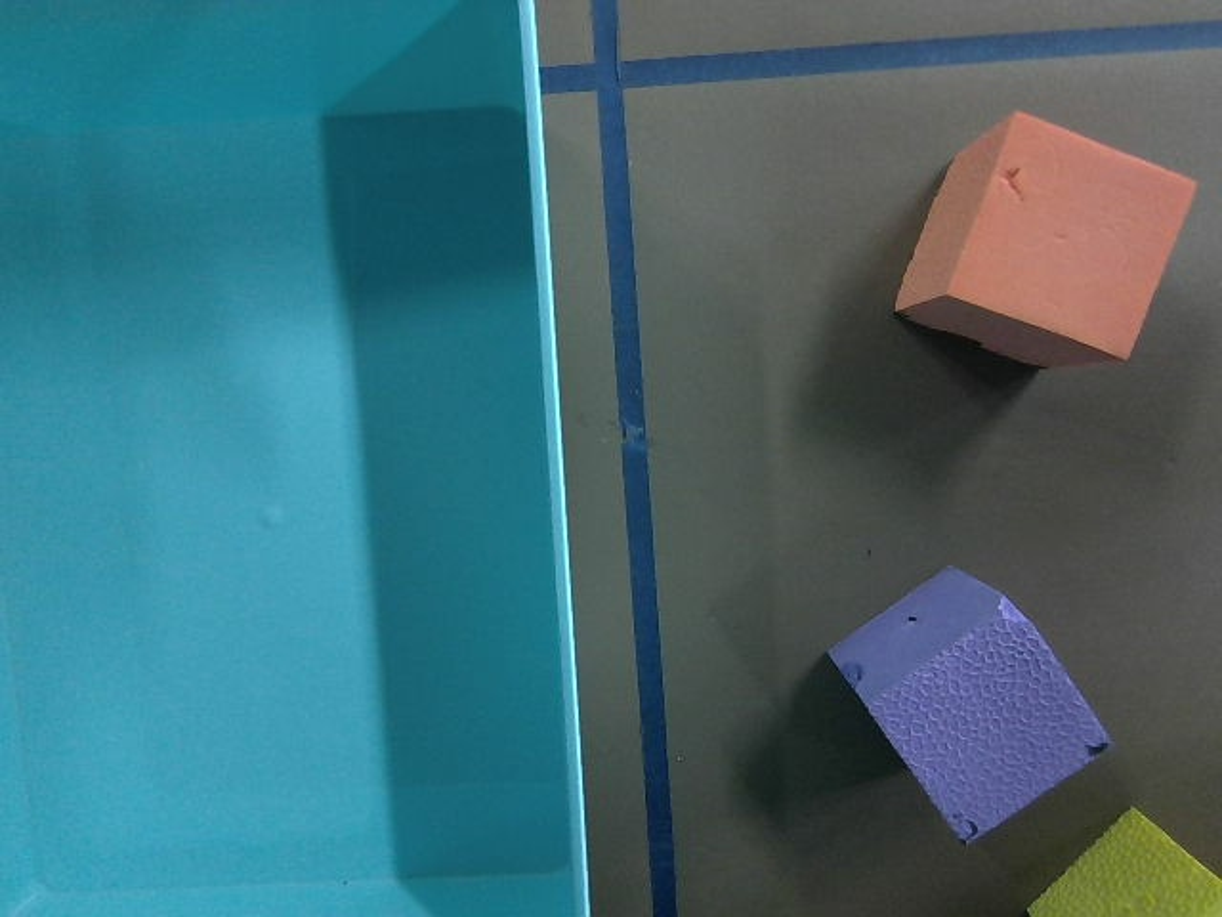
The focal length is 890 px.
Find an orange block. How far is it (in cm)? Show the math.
Location: (1051, 234)
Endpoints: (935, 203), (1153, 290)
Size in the image = √((1153 - 935)² + (290 - 203)²) = 235 px
Physical size ≈ 7.8 cm
Depth = focal length × physical size / size in the image = 890 × 7.8 / 235 = 29.5 cm
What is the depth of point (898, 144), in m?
0.33
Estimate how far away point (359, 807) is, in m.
0.36
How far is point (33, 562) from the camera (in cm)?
35.0
